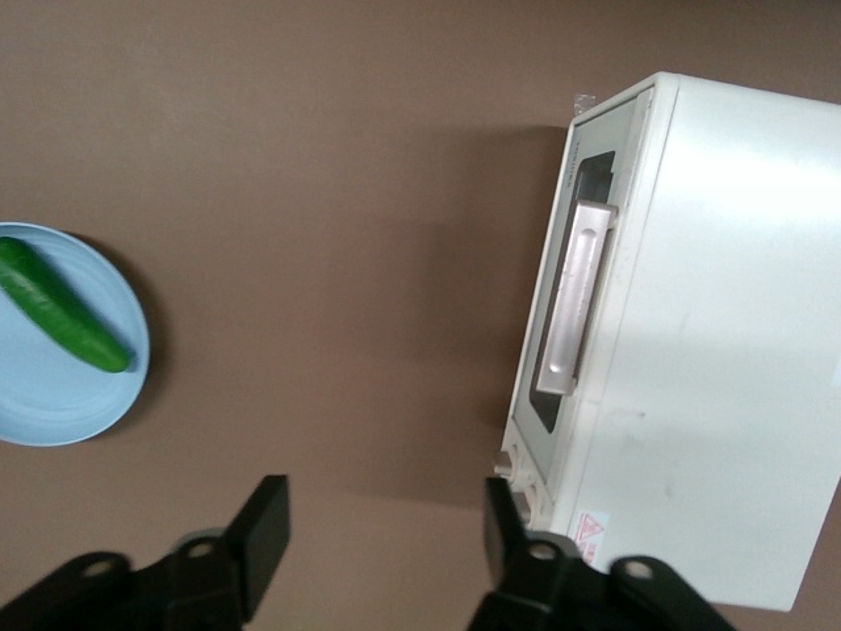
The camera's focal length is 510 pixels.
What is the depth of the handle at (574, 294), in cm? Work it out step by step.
Actual size ≈ 13.3 cm
Opposite edges: (550, 393), (597, 203)
Size in pixels = √((597 - 550)² + (393 - 203)²) = 196 px
Depth = focal length × actual size / size in pixels = 510 × 13.3 / 196 = 34.6 cm
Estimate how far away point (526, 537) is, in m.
0.111
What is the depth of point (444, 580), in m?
0.606
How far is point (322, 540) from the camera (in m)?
0.587
